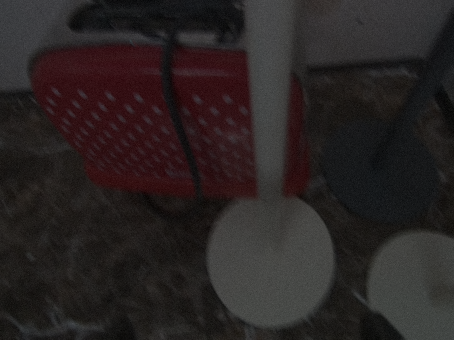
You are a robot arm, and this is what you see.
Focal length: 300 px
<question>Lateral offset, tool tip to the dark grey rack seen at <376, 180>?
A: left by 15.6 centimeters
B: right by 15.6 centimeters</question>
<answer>B</answer>
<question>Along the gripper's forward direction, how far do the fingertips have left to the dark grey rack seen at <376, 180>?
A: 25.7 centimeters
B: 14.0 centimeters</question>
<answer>A</answer>
